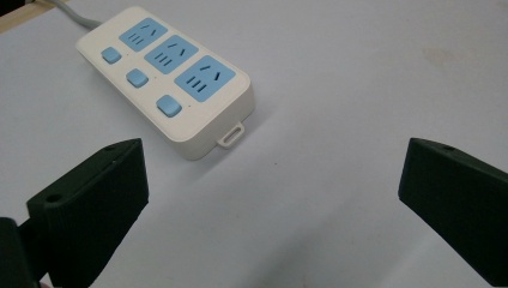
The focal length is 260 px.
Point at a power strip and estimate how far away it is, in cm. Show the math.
Position in the image: (187, 89)
Opposite edges: (139, 109), (202, 46)
Span in pixels = sqrt((202 - 139)^2 + (109 - 46)^2) = 89 px
True span ≈ 6.8 cm
Depth = focal length * true span / span in pixels = 260 * 6.8 / 89 = 19.9 cm
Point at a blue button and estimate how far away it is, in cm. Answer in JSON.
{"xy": [168, 105], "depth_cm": 17.4}
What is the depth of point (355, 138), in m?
0.178
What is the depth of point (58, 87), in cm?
24.5
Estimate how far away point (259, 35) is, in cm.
24.3
